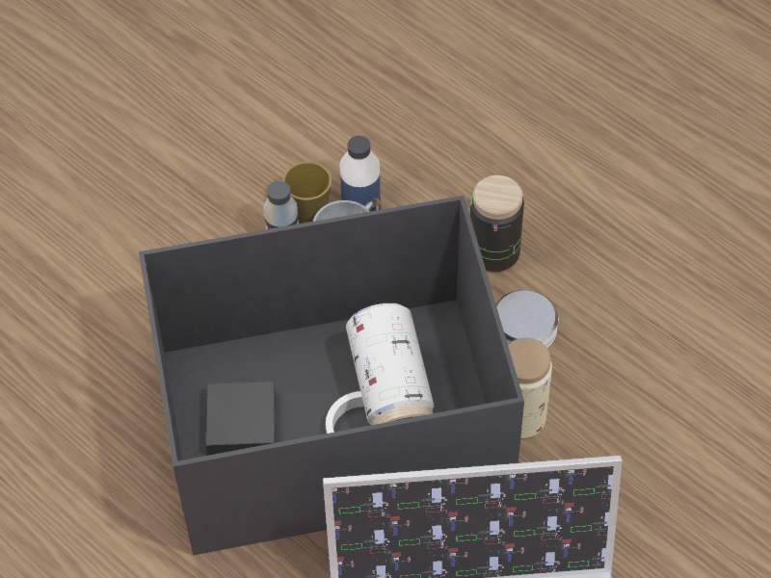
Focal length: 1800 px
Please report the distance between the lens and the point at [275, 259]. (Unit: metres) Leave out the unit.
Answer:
2.22
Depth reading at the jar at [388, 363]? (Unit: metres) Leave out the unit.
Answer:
2.19
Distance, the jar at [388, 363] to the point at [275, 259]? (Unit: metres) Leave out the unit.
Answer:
0.19
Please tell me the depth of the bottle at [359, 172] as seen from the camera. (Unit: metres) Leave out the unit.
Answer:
2.37
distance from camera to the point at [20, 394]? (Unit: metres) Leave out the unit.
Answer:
2.31
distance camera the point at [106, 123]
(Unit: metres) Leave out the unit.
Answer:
2.56
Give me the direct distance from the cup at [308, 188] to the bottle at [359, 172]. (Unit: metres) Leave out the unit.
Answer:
0.11
